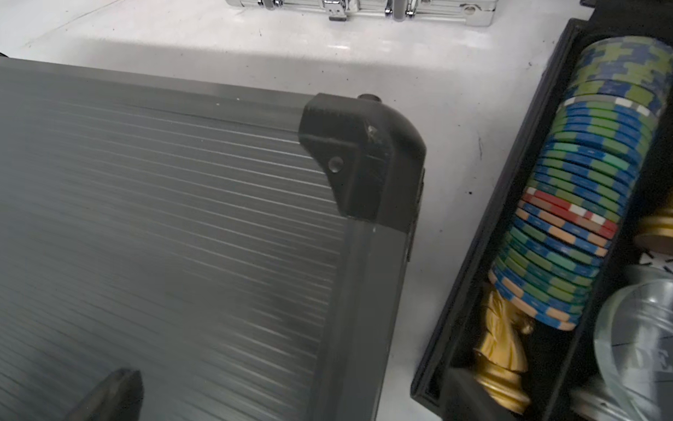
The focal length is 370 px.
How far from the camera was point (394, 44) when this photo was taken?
10.37 inches

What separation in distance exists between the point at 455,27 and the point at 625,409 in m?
0.215

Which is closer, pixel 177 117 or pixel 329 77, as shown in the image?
pixel 177 117

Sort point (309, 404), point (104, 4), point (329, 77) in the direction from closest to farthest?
point (309, 404), point (329, 77), point (104, 4)

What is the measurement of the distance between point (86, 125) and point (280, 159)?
0.369 feet

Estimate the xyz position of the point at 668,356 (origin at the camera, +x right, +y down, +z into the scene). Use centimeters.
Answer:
(13.0, 5.3, 16.7)

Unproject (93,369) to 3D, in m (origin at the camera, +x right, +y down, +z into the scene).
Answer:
(-0.105, 0.063, 0.151)

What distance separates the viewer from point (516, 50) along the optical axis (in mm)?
247

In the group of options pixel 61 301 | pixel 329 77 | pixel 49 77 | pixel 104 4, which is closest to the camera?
pixel 61 301

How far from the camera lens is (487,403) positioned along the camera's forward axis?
0.088 metres

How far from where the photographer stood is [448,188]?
237 mm

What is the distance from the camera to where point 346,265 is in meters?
0.142

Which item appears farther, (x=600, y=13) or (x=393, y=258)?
(x=600, y=13)

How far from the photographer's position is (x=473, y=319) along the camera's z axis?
0.656 feet

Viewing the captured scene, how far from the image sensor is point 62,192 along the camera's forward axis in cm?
17.2

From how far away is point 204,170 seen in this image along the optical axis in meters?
0.160

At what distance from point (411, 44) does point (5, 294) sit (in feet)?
0.915

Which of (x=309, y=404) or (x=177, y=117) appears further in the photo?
(x=177, y=117)

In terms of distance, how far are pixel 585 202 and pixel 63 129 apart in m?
0.262

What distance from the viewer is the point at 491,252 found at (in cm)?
20.6

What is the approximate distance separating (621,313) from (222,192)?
17.4 centimetres

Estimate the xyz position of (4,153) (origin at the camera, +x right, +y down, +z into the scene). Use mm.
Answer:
(-188, -30, 185)

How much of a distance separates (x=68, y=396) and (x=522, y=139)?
0.809 feet
